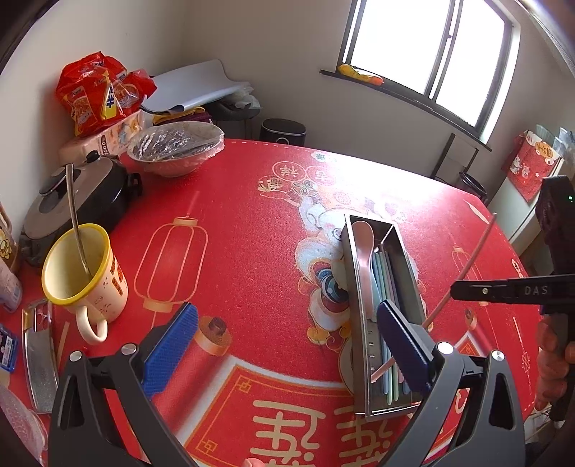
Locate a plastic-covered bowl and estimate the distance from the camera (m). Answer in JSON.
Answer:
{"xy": [176, 147], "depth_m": 0.341}

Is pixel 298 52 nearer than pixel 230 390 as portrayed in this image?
No

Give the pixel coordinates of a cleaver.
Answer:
[38,363]

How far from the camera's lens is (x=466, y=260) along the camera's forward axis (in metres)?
0.37

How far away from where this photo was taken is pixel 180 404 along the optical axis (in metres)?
0.15

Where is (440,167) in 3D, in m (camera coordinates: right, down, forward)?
(1.174, -0.542, 1.322)

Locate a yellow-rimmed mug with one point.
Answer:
(84, 277)

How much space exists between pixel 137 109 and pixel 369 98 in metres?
1.16

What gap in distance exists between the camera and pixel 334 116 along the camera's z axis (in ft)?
3.66

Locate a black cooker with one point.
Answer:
(83, 198)

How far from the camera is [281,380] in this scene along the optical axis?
194 millimetres

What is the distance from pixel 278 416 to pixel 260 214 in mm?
288

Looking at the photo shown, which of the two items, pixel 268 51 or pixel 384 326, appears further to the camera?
pixel 268 51

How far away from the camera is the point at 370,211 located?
41.4 cm

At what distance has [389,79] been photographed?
1.01 m

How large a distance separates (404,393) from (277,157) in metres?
0.51

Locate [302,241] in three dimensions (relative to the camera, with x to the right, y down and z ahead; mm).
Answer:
(25, 4, 330)

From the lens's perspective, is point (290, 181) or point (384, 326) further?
point (290, 181)

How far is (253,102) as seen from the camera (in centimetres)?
85.5

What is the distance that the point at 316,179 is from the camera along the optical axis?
1.503 ft

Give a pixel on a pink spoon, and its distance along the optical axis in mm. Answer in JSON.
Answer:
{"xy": [361, 248], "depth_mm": 300}

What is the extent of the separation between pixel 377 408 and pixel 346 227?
0.25m
